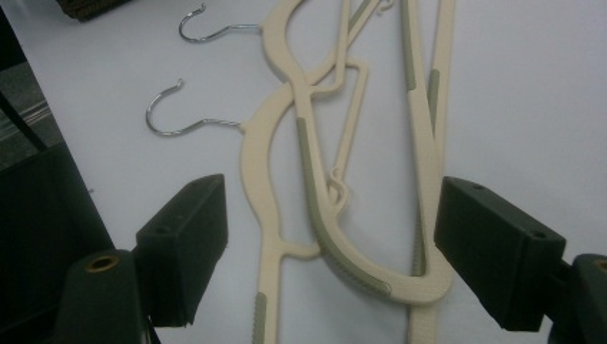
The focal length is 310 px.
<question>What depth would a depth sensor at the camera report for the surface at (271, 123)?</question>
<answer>8.5 inches</answer>
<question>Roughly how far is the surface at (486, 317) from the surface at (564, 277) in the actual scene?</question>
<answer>3.9 inches</answer>
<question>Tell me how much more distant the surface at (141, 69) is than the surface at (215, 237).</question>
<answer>6.7 inches</answer>
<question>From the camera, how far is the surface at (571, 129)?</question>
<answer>7.7 inches</answer>
